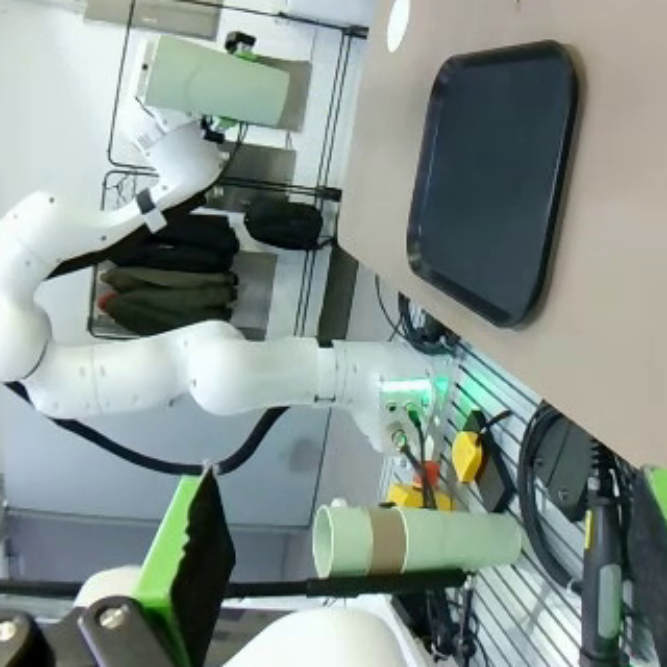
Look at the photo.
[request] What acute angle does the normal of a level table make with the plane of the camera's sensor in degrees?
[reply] 15
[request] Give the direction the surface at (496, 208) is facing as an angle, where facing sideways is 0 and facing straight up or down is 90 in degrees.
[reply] 89
